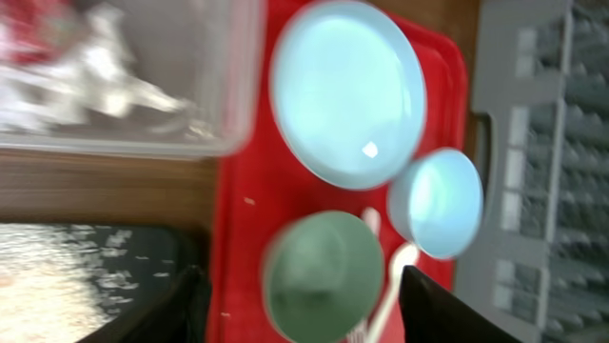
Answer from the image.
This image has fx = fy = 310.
Give me the range from the camera to point (248, 290).
[A] 18.1 cm [B] 28.4 cm
-> B
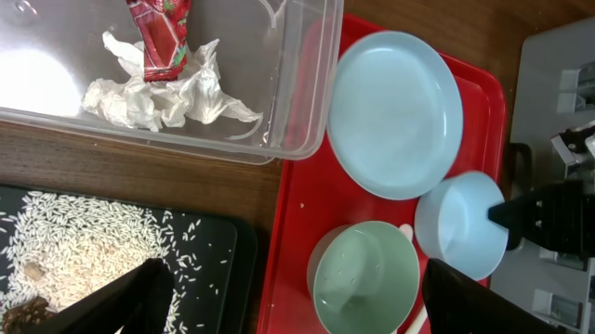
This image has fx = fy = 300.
Give me the range from the camera to point (369, 193).
[A] 57.8 cm [B] 34.2 cm [C] 20.2 cm
-> B
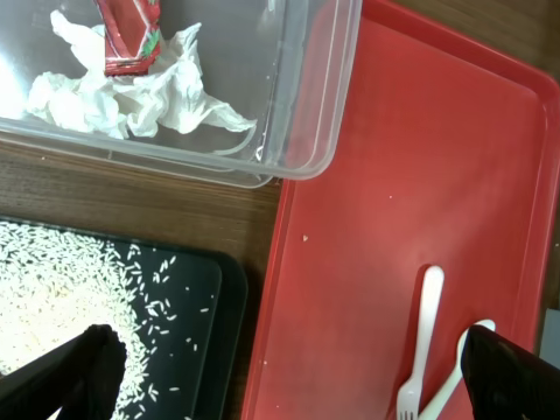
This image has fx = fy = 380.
Give me the range from the camera to point (512, 273).
[A] 54.1 cm [B] 38.3 cm
-> B
